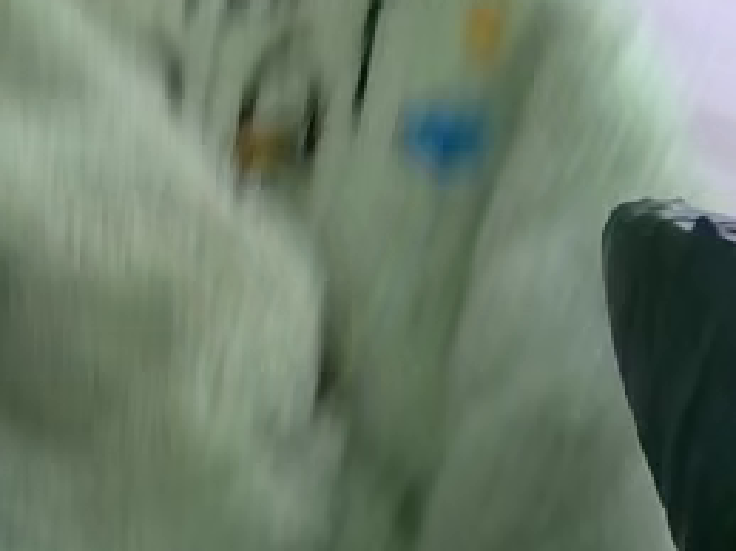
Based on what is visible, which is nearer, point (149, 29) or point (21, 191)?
point (21, 191)

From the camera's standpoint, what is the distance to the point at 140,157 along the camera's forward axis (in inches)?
4.91

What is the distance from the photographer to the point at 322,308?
123 millimetres

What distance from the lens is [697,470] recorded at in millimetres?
89

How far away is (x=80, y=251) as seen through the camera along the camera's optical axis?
0.112 m

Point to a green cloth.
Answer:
(228, 404)

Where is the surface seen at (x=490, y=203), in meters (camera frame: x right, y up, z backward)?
(0.013, 0.008, -0.126)

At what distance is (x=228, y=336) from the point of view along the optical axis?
0.364 feet

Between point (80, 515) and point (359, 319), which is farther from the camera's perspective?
point (359, 319)

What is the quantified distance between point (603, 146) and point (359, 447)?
4.1cm

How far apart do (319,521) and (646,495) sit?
0.092 ft

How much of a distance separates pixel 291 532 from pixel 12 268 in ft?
0.122

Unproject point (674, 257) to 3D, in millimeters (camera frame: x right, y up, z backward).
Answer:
(24, 2, -94)

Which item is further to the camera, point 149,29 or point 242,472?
point 149,29

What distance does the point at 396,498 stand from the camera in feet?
0.359

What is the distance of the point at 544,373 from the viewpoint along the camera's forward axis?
0.347 feet

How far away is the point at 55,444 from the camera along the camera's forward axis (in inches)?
3.97
